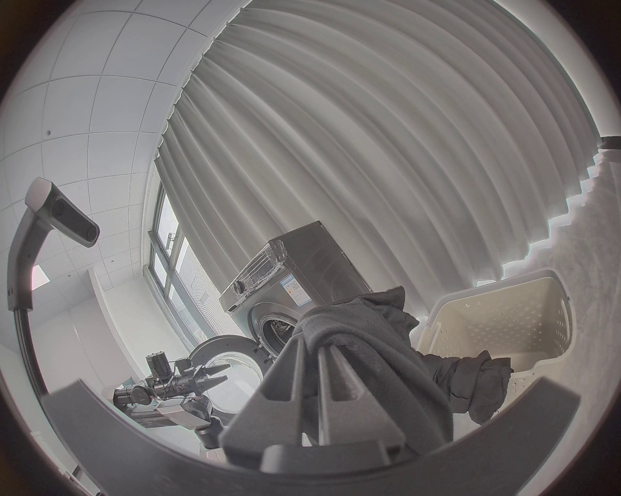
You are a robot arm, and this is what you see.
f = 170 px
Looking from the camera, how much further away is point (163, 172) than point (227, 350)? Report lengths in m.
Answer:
Around 0.745 m deeper.
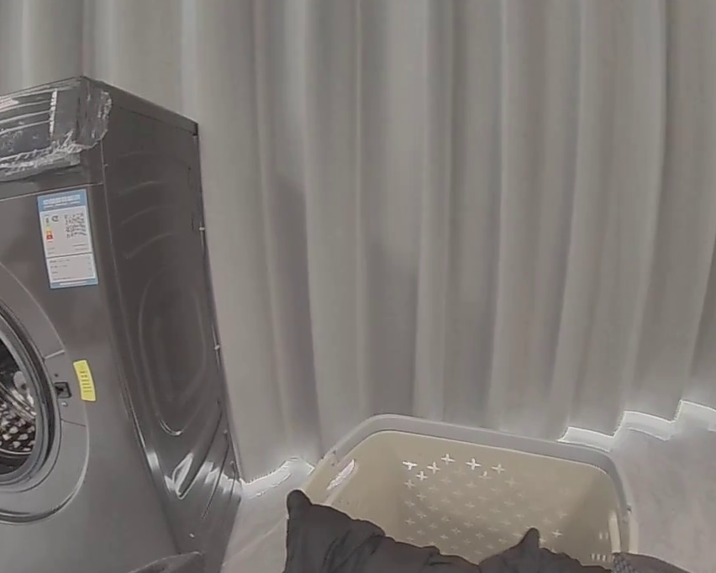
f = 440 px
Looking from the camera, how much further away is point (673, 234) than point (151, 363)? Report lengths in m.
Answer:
Around 0.415 m deeper.
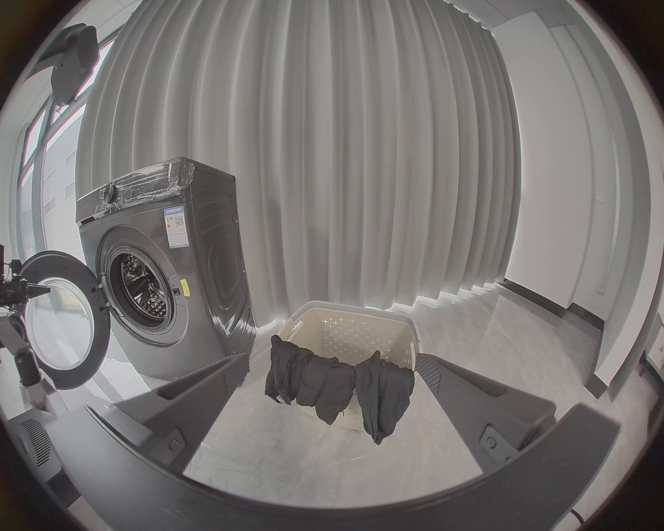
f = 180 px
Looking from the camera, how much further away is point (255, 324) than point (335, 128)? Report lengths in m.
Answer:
Around 0.218 m deeper.
